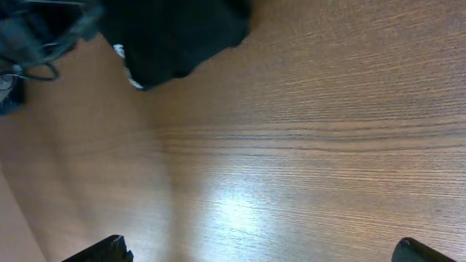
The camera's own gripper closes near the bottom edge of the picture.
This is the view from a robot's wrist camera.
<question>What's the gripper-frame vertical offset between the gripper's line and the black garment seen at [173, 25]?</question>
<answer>63mm up</answer>
